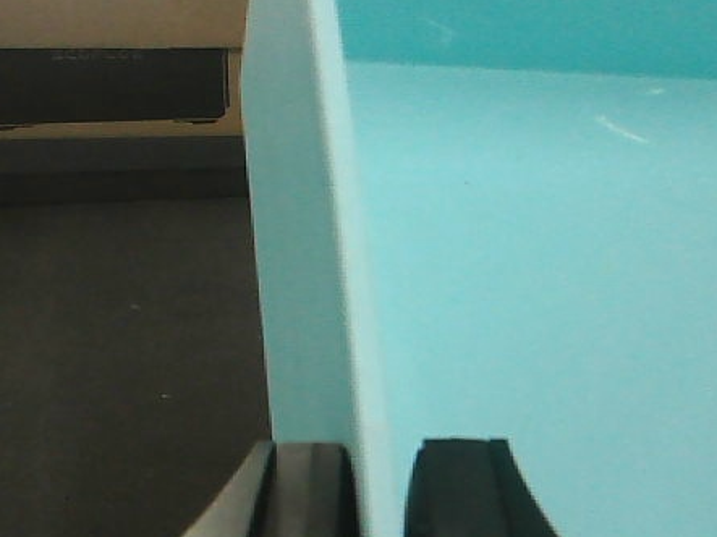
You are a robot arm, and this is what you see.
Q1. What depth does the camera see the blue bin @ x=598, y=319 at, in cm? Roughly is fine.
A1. 23 centimeters

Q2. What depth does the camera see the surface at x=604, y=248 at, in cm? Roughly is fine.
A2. 24 centimeters

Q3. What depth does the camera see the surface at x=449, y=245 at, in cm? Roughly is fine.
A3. 23 centimeters

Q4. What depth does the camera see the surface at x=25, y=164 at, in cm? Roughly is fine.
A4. 78 centimeters

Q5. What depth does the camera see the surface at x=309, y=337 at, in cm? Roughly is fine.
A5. 15 centimeters

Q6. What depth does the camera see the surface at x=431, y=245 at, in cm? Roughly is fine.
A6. 23 centimeters

